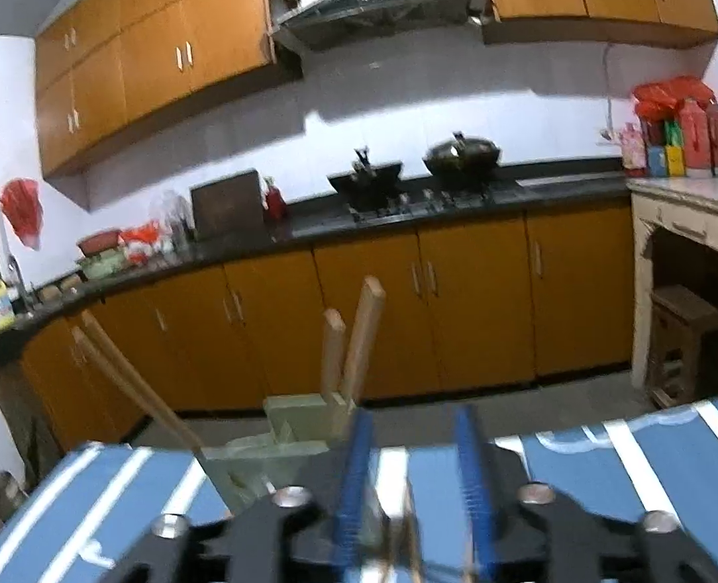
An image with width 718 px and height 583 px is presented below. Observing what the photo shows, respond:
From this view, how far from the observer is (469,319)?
56.33 inches

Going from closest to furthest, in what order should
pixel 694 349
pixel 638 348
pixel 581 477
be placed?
pixel 581 477
pixel 694 349
pixel 638 348

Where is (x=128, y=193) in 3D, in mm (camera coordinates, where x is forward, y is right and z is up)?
(2152, -1410, 601)

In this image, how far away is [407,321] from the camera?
4.840 feet

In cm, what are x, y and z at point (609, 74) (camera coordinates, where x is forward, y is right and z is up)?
(149.8, 115.6, 108.5)

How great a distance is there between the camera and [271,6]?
142.5 cm

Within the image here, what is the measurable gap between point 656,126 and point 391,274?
1442 mm

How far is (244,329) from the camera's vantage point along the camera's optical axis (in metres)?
1.608

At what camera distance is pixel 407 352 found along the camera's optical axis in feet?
4.983

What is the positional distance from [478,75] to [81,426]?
2374mm

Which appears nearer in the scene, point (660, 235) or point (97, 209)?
point (660, 235)

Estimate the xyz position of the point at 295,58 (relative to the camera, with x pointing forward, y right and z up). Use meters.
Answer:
(1.702, -0.331, 1.101)

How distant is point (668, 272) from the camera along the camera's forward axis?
3.796 ft

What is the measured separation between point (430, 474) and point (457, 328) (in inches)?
43.04

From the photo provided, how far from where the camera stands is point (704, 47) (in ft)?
3.820

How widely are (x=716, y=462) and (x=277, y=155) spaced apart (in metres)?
2.022

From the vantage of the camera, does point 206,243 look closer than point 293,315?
No

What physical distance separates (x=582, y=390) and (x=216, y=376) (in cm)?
154.0

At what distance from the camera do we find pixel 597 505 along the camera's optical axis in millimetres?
289

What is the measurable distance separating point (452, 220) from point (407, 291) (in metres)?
0.297

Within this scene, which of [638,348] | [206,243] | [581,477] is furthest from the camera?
[206,243]

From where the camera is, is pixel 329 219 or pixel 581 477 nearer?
pixel 581 477

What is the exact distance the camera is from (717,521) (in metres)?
0.209
